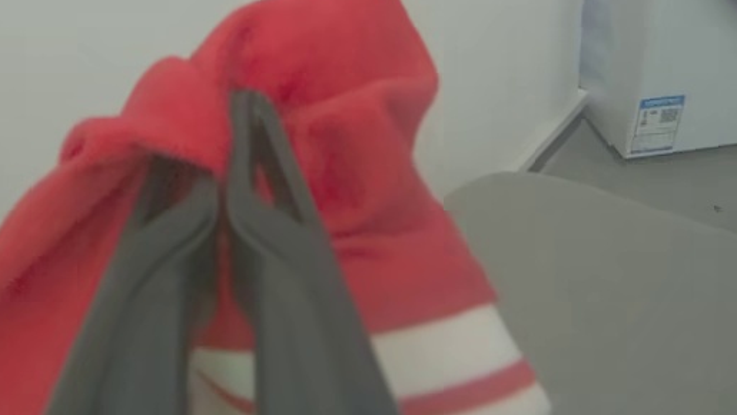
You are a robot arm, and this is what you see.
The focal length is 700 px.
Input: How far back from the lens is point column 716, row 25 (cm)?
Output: 95.0cm
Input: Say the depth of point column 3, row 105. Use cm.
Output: 41.4cm
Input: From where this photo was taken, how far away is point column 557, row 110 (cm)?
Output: 96.5cm
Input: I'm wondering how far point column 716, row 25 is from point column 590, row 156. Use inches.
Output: 9.6in
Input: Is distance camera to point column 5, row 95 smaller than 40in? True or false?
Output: True
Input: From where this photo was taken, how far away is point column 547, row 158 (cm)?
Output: 99.3cm
